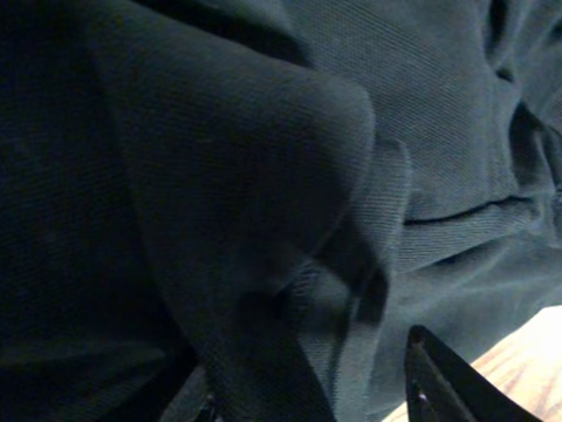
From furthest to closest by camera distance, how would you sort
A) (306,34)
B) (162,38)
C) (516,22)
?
(516,22)
(306,34)
(162,38)

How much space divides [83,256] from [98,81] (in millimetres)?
33

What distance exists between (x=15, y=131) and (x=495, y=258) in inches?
5.37

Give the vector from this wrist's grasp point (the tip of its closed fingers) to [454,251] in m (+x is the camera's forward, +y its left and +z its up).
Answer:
(0.013, -0.045, 0.022)

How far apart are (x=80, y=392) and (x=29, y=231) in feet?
0.130

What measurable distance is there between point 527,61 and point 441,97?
0.076 meters

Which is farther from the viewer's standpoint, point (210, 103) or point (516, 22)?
point (516, 22)

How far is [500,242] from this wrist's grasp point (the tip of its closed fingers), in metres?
0.076

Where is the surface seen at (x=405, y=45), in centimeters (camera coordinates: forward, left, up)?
(9.2, -3.1, 4.1)

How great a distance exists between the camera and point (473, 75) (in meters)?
0.100

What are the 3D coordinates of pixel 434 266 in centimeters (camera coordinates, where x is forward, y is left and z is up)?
(11.8, -4.9, -1.8)

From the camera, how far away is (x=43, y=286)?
0.075m

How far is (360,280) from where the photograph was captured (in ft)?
0.303

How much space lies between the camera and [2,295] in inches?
2.86

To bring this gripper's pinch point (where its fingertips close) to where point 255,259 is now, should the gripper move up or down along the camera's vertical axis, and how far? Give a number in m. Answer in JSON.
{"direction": "up", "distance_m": 0.024}

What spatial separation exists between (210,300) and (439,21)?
89 mm

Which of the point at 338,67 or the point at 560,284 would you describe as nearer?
the point at 338,67

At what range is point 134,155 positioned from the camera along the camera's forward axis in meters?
0.071

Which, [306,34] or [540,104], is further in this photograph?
[540,104]

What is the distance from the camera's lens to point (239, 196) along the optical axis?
0.243 feet

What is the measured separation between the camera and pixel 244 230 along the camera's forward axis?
76mm

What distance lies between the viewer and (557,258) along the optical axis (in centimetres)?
14.2

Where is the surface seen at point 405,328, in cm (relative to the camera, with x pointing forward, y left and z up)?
(13.2, -4.4, -4.2)

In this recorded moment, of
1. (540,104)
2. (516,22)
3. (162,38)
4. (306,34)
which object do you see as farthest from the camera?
(540,104)

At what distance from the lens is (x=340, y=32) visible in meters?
0.089

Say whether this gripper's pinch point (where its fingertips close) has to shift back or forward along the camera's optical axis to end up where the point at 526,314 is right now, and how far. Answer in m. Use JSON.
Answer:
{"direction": "forward", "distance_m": 0.070}

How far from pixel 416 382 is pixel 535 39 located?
0.134 meters
